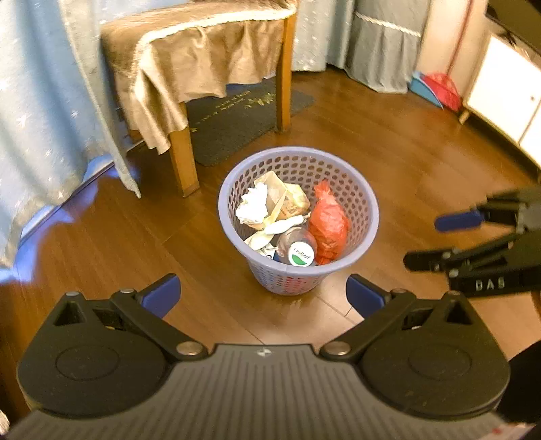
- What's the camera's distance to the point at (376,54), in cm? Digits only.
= 97.0
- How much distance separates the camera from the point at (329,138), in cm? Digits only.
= 79.1
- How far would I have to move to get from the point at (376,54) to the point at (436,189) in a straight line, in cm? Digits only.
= 76.5
